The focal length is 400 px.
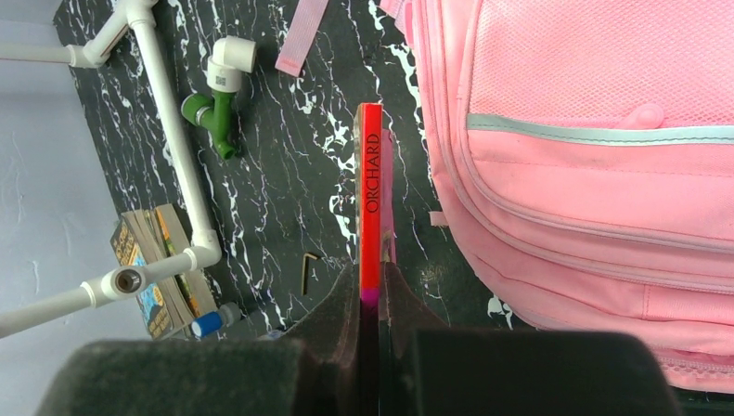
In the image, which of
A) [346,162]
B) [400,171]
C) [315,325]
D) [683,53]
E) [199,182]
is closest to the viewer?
[315,325]

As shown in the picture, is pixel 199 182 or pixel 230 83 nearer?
pixel 230 83

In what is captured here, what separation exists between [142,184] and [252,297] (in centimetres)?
31.3

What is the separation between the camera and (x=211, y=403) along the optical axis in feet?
0.100

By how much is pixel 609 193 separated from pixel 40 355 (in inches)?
34.15

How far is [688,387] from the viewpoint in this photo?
0.224m

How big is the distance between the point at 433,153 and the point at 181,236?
0.506 meters

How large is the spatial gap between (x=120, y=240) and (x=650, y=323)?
0.719 metres

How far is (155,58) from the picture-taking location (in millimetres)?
565

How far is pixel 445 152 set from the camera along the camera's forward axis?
27.6cm

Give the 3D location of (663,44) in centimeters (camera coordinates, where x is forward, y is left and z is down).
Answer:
(19.6, -14.8, -8.2)

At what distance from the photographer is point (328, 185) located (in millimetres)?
444

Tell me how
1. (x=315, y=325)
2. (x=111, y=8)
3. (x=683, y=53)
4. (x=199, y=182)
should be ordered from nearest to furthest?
(x=315, y=325) < (x=683, y=53) < (x=199, y=182) < (x=111, y=8)

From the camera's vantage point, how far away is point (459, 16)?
0.818 feet

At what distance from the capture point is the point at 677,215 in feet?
0.657

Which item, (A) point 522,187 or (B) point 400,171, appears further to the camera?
(B) point 400,171

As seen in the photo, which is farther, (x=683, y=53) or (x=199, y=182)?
(x=199, y=182)

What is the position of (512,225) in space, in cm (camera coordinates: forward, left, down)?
(26.4, -9.7, 1.1)

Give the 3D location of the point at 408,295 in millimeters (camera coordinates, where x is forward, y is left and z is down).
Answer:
(106, -11, 23)

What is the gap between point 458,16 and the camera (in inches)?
9.83

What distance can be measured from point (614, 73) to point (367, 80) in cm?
22.8

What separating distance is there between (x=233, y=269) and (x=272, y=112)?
0.247 metres

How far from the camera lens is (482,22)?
237mm
